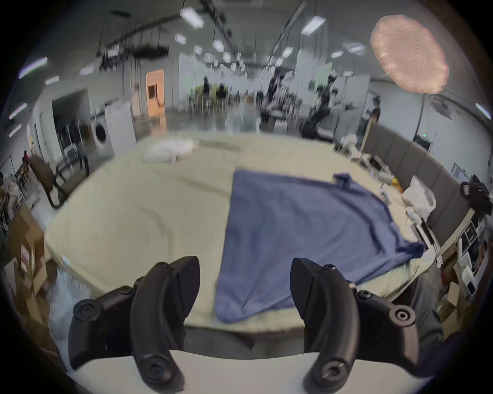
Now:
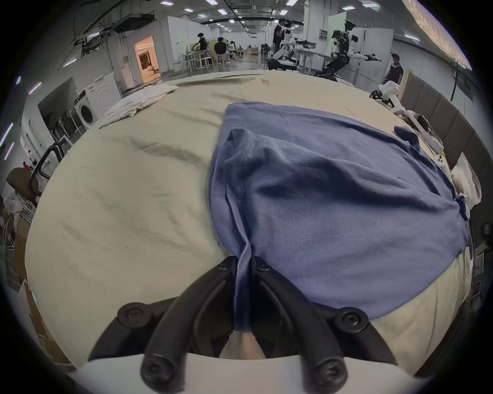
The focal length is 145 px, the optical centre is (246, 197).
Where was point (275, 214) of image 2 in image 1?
[251, 213]
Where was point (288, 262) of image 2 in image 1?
[255, 225]
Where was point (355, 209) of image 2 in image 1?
[281, 213]
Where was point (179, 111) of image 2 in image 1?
[208, 169]
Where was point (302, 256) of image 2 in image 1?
[259, 224]
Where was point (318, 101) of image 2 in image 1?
[281, 167]
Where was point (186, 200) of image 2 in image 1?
[223, 208]
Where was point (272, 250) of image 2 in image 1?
[250, 222]
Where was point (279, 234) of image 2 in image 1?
[252, 218]
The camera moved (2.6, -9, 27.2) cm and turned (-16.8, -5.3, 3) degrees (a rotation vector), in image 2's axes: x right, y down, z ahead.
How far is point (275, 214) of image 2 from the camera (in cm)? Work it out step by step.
Same point in image 1: (251, 213)
Lens distortion: small
Without the rotation = (251, 213) rotated by (16.8, 5.3, -3) degrees = (264, 169)
Parallax in y = 169 - 214 = -45 px
Pixels from centre = 169 - 197 = -28 px
Depth = (focal length · move down - pixels from centre · move ahead) / parallax = (145 · (-9) - (-28) · 27.2) / (-45) = (-1305 - (-761.6)) / (-45) = -543.4 / (-45) = 12.1 cm
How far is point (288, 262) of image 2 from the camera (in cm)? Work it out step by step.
Same point in image 1: (255, 225)
Lens distortion: too large to triangulate
Depth ≈ 10.0 cm
